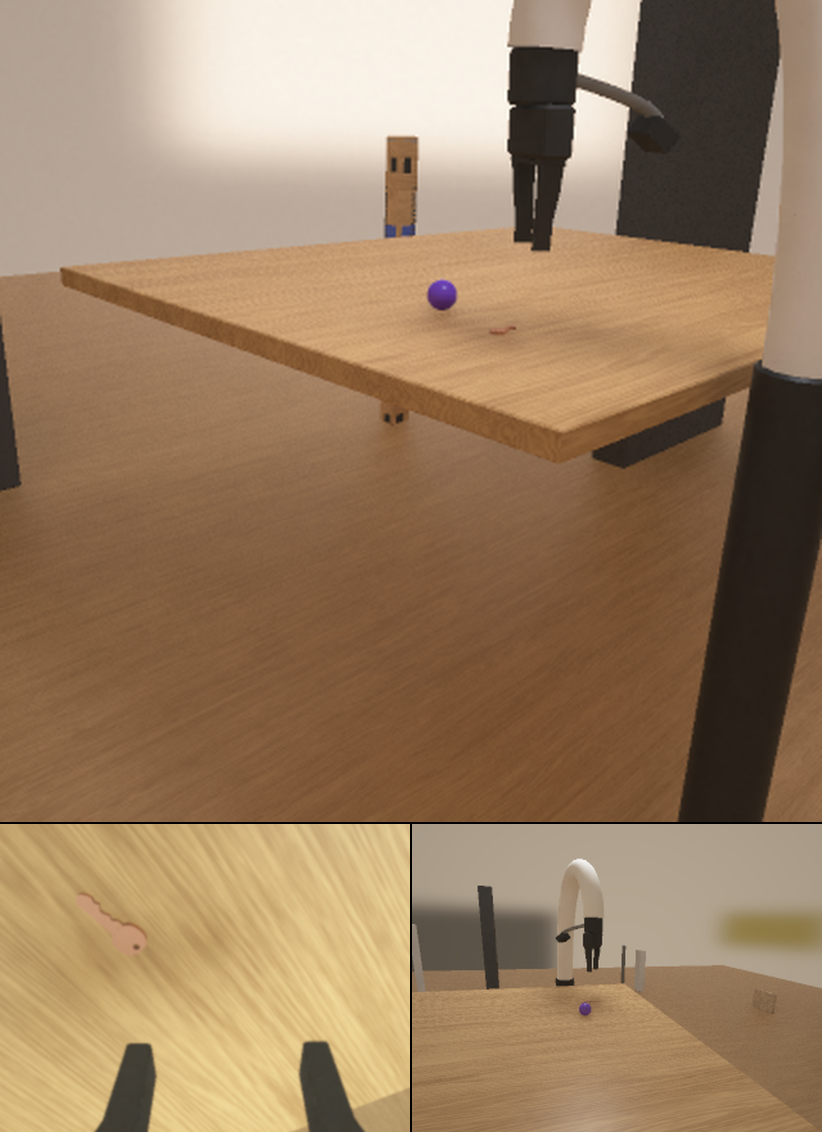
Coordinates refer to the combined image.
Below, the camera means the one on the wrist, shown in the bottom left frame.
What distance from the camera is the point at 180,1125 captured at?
36.0 cm

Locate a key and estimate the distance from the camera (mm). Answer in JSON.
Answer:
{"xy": [115, 926], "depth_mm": 247}

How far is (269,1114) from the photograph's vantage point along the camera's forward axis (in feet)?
1.143

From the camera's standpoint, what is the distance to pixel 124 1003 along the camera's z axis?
0.284m

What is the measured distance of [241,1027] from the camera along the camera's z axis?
29.4 cm

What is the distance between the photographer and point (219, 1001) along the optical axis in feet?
0.920

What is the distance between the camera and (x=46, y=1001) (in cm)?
28.5

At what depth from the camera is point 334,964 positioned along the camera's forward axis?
26.1cm
